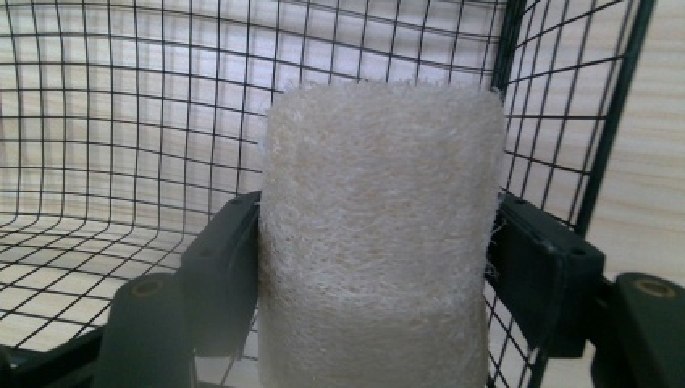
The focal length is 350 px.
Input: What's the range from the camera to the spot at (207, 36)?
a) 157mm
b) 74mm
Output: a
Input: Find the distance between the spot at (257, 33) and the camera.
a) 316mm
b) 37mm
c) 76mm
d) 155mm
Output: d
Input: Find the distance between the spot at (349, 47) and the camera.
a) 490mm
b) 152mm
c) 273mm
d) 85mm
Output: b
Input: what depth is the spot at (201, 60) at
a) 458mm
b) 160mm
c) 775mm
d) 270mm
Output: b
